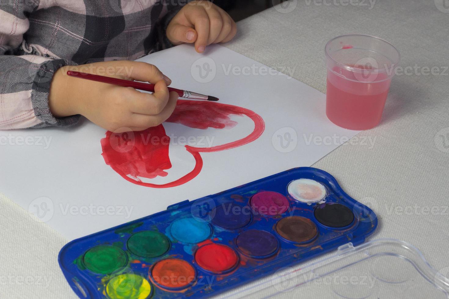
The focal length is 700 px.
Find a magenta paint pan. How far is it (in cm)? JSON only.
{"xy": [269, 203], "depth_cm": 51.5}
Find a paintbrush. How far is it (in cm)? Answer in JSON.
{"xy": [139, 85], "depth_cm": 55.5}
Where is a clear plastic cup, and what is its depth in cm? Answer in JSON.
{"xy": [359, 79], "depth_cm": 57.4}
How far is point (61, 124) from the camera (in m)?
0.58
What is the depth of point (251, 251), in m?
0.48
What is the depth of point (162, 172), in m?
0.55
